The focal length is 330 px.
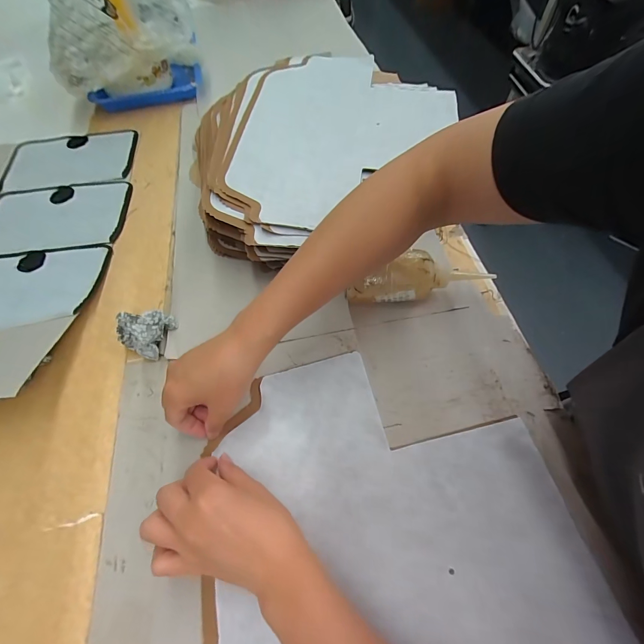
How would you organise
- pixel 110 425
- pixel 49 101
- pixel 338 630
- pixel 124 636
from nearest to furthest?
pixel 338 630 < pixel 124 636 < pixel 110 425 < pixel 49 101

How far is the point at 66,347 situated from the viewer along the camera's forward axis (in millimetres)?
390

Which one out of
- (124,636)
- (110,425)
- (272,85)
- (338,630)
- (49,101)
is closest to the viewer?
(338,630)

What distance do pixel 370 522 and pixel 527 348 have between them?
246mm

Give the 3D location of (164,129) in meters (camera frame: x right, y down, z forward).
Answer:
(-0.288, -0.351, 0.611)

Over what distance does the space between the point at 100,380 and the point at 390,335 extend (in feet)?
1.10

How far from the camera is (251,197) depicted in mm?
410

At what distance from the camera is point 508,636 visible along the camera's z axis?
0.25 meters

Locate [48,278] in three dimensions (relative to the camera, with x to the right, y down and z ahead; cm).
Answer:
(-36.9, -5.8, 44.6)

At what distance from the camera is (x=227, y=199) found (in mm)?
410

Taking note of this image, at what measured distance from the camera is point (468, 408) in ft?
1.10

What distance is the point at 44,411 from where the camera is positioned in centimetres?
35.3

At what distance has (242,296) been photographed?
0.43m

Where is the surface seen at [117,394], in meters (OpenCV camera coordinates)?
(-0.229, 0.082, 0.367)

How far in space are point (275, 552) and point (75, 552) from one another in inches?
7.90

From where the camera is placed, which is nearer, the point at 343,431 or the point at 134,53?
the point at 343,431

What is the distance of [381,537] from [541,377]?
0.23 metres

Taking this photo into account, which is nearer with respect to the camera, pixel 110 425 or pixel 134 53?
pixel 110 425

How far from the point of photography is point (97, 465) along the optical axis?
32.6 centimetres

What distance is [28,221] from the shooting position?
510mm

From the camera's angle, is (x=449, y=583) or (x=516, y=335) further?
(x=516, y=335)

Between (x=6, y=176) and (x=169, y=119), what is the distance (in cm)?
28.8

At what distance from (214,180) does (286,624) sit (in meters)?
0.45
